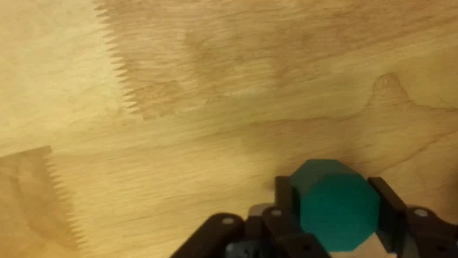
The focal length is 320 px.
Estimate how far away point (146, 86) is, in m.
0.164
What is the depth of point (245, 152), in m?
0.175
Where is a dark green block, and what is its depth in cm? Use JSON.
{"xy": [338, 212], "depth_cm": 14.9}
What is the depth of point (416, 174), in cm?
18.7
